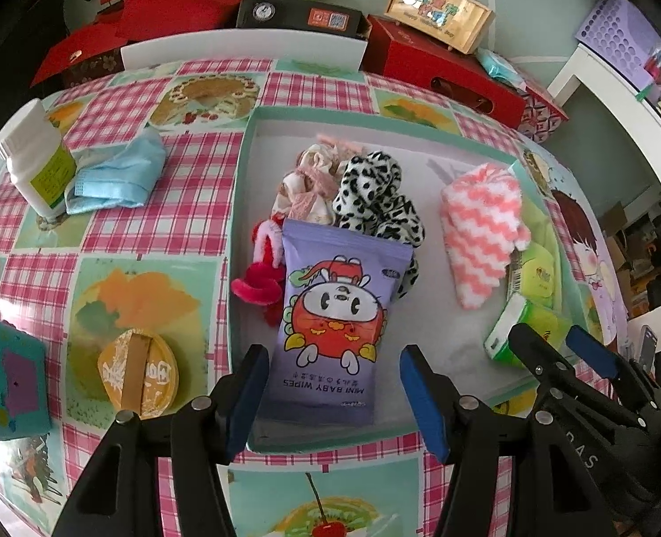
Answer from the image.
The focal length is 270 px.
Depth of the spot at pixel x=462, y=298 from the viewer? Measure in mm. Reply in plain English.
Roughly 171 mm.
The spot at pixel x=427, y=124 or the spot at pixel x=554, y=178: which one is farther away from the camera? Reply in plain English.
Looks like the spot at pixel x=554, y=178.
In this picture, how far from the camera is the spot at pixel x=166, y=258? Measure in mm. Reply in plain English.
It's roughly 155 mm from the lens.
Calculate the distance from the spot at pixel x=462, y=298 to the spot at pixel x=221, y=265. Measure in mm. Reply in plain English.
160 mm or so.
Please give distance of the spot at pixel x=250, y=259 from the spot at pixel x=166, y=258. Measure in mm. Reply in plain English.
61 mm
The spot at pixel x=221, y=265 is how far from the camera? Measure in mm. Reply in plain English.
Its depth is about 161 mm.
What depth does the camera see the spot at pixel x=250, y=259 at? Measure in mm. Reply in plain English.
Somewhere near 154 mm.
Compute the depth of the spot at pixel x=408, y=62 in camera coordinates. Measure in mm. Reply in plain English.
About 354 mm.
